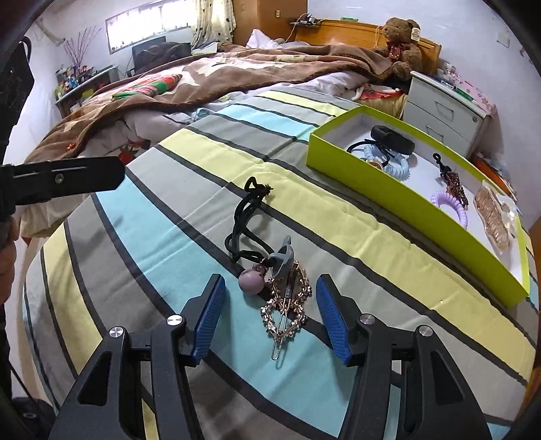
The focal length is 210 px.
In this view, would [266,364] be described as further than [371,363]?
Yes

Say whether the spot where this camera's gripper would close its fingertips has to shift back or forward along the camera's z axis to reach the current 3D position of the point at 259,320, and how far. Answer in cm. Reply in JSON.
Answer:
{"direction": "back", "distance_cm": 1.8}

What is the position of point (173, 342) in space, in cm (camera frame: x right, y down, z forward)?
(-3.5, 4.2, 6.2)

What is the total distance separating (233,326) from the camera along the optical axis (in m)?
0.11

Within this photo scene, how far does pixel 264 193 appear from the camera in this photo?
6.36 inches

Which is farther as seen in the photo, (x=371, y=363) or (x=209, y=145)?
(x=209, y=145)

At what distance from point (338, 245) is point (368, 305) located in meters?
0.05

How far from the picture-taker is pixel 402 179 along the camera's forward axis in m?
0.18

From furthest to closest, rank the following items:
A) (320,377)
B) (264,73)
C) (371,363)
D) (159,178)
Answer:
1. (264,73)
2. (159,178)
3. (320,377)
4. (371,363)

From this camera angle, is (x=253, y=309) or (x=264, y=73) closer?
(x=253, y=309)

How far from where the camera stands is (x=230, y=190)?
0.17 m

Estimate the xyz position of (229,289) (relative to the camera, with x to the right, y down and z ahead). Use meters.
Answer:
(-0.025, 0.038, 0.123)

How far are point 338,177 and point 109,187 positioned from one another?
0.568ft

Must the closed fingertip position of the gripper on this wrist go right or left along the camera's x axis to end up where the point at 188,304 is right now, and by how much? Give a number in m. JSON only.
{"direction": "left", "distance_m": 0.038}

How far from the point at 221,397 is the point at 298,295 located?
0.249 feet

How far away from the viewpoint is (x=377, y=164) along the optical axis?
16.6 centimetres

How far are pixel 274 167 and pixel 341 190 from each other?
0.07 metres

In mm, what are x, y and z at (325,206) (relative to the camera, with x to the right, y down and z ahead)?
(45, -16, 161)

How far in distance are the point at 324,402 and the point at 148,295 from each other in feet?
0.41

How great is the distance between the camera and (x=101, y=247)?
0.14 m

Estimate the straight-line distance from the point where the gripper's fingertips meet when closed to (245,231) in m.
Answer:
0.04

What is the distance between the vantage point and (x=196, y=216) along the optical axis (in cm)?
15.7

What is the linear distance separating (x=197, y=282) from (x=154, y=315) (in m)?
0.04

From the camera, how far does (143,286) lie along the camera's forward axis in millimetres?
121

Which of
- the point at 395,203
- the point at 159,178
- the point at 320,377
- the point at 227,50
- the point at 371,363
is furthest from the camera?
the point at 227,50

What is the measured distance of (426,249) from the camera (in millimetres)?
134

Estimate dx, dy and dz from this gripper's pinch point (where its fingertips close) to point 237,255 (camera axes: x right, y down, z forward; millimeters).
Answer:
(-21, -18, 2)
